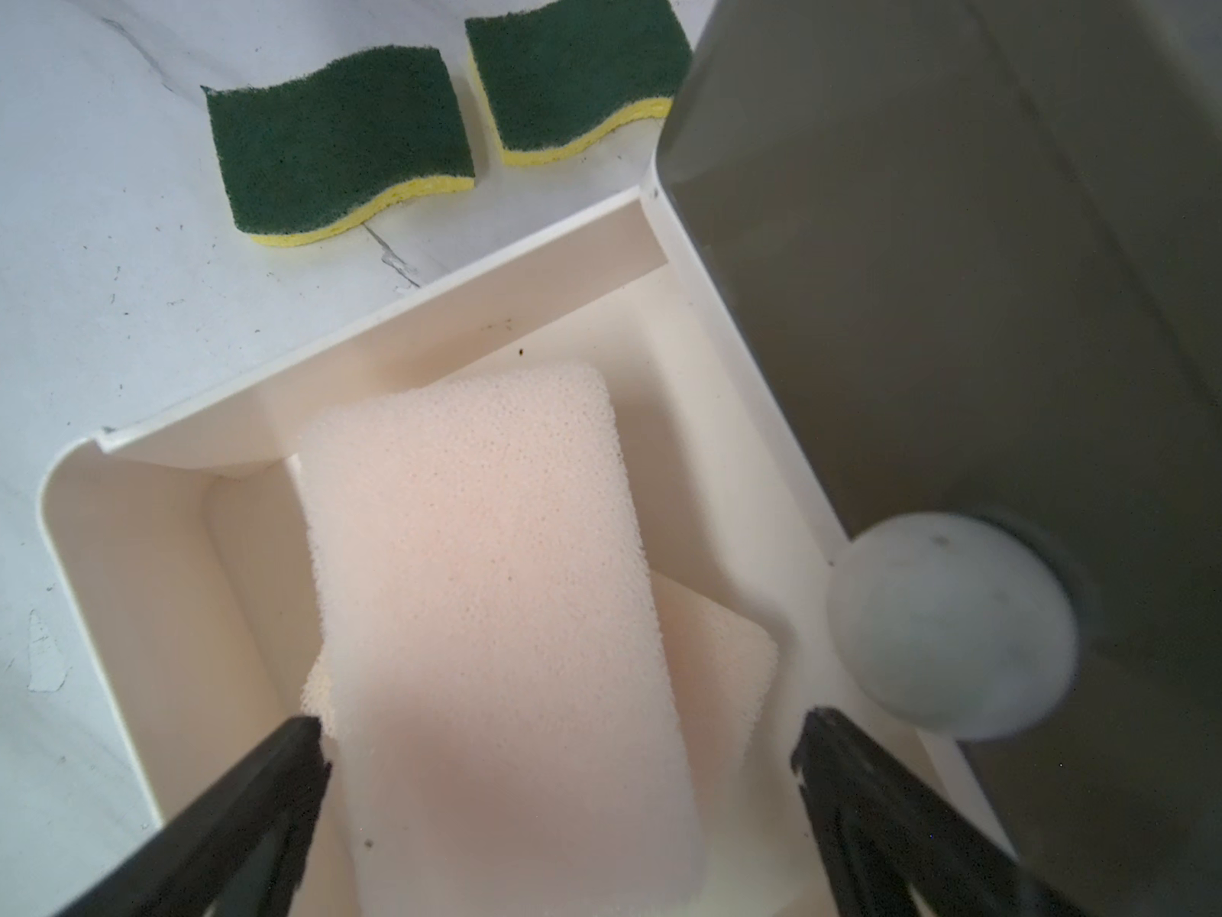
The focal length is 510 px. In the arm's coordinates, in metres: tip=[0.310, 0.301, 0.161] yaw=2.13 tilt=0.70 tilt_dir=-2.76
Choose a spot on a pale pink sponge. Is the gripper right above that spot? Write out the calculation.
Pale pink sponge: at (514, 762)
Going straight down, the gripper lands at: (552, 721)
Gap right in the image ≈ -0.007 m
Gap up in the image ≈ -0.007 m
Image right, in the arm's axes = (cos(yaw), sin(yaw)) = (cos(2.13), sin(2.13)) = (-0.531, 0.848)
Image up, in the arm's axes = (-sin(yaw), cos(yaw)) = (-0.848, -0.531)
Move = gap right × image right + gap up × image up = -0.007 × (-0.531, 0.848) + (-0.007) × (-0.848, -0.531) = (0.010, -0.002) m
Target = tip + move = (0.310, 0.301) + (0.010, -0.002) = (0.320, 0.299) m
Length of the move = √(0.010² + (-0.002)²) = 0.010 m
Lined up (within 0.02 m)? 0.010 < 0.02, so yes
